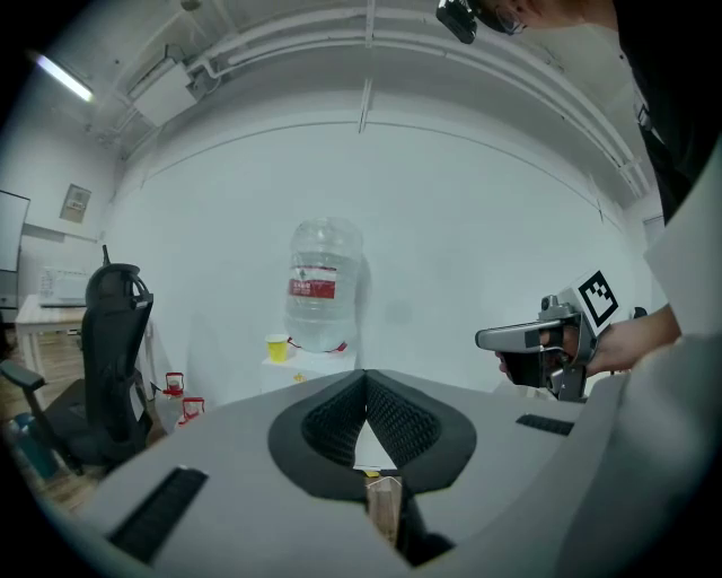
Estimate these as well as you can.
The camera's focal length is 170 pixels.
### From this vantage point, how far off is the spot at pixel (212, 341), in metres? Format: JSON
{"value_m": 0.770}

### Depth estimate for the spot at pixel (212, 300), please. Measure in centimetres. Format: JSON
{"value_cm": 78.0}

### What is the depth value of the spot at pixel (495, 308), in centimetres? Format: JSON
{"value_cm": 74.3}

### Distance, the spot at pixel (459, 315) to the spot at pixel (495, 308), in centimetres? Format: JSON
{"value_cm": 22.0}

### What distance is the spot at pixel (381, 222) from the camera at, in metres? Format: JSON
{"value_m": 0.777}

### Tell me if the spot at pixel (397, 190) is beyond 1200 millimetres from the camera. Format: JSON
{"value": false}

